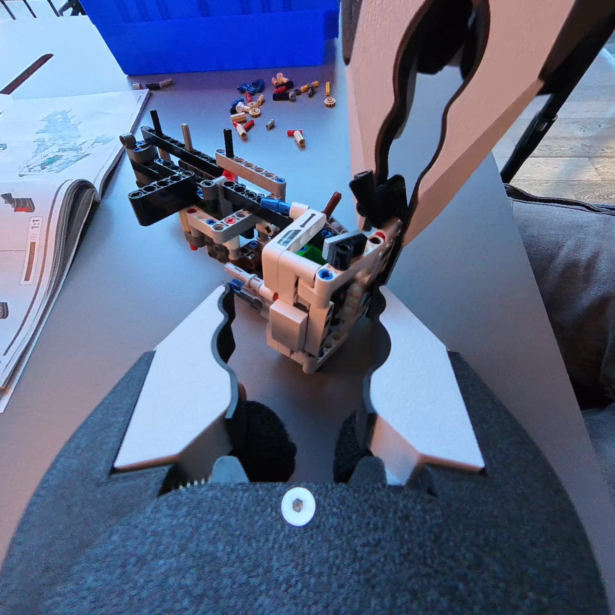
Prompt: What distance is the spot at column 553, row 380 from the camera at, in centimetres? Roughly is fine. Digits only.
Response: 16

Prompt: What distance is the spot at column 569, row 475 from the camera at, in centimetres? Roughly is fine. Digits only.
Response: 14

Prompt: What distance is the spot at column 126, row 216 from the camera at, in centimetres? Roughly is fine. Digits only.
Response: 24

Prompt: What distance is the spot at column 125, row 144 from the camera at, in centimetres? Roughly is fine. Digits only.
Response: 19

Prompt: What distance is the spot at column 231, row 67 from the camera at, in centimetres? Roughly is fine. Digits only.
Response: 37

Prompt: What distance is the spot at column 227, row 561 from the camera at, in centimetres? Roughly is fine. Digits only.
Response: 4

